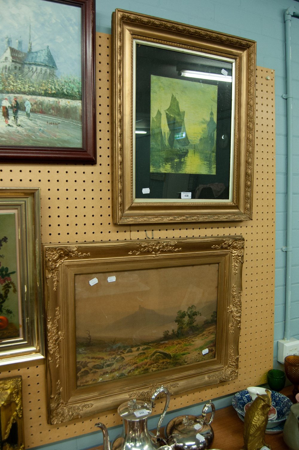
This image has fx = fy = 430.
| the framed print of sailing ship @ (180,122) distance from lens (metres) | 1.23 |
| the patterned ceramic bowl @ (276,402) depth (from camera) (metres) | 1.38 |
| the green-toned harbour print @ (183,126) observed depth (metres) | 1.24 |
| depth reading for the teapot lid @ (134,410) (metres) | 1.13 |
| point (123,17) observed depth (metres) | 1.12 |
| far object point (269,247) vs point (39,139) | point (269,247) |
